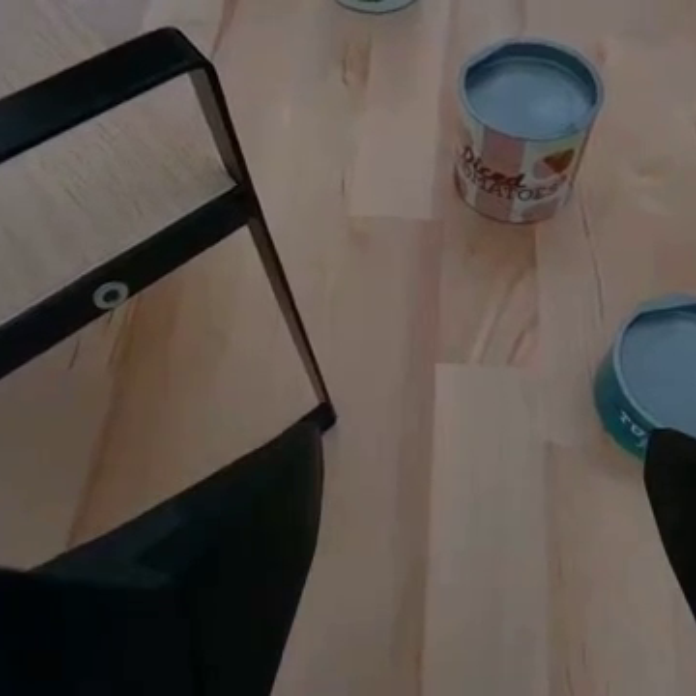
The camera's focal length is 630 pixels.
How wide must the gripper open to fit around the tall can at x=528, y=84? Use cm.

Just about 5.5 centimetres.

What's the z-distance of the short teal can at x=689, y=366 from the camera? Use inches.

Depth: 9.8 inches.

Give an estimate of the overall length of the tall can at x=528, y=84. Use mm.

That's around 83 millimetres.

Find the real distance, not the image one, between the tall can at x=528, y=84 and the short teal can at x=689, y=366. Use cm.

I'd say 14.5 centimetres.

